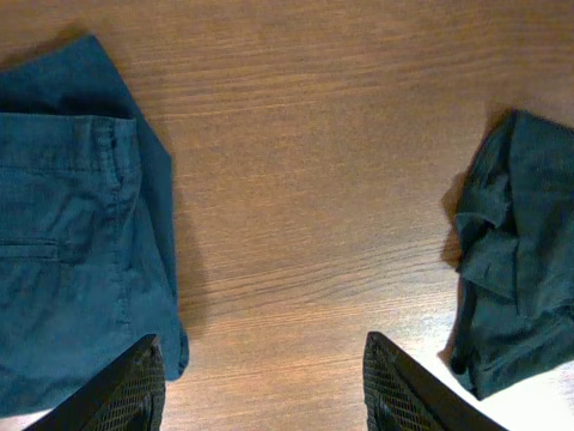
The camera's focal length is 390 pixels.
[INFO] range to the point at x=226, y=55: 30.1 centimeters.
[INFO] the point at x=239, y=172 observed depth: 31.9 centimeters.
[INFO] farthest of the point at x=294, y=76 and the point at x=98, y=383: The point at x=294, y=76.
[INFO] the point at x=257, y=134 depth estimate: 31.5 centimeters.
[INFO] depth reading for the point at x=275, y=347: 35.1 centimeters.
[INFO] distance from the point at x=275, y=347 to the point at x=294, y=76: 23.4 centimeters.
